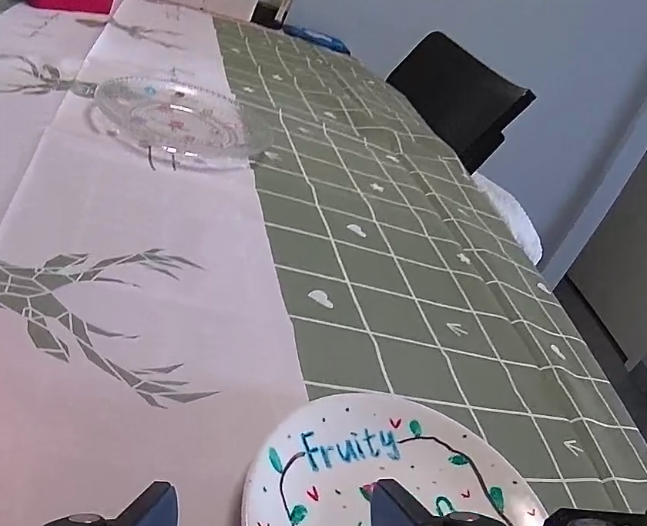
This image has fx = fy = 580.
which is nearer, pixel (420, 9) or pixel (292, 509)
Options: pixel (292, 509) | pixel (420, 9)
-> pixel (292, 509)
Tell me the distance between pixel (259, 286) and pixel (618, 487).
Options: 0.496 m | 0.125 m | 0.249 m | 0.986 m
-> 0.249 m
Is the camera more than 0.1 m away from pixel (618, 487)?
Options: Yes | No
-> Yes
Checking: how far is pixel (548, 320) from my camera right now?
Options: 0.819 m | 0.450 m | 0.247 m
-> 0.450 m
